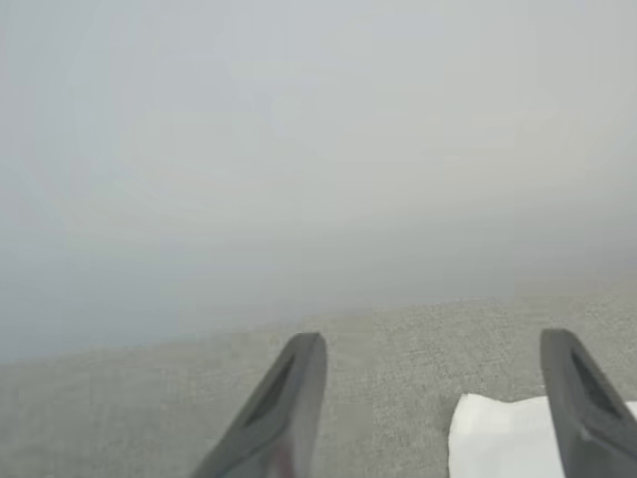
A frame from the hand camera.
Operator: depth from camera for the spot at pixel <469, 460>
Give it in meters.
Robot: 0.243m
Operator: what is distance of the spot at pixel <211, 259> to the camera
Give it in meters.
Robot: 0.459m
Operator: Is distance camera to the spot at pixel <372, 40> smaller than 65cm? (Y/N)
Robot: Y
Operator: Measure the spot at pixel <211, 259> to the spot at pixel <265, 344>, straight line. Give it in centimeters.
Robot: 16.0cm
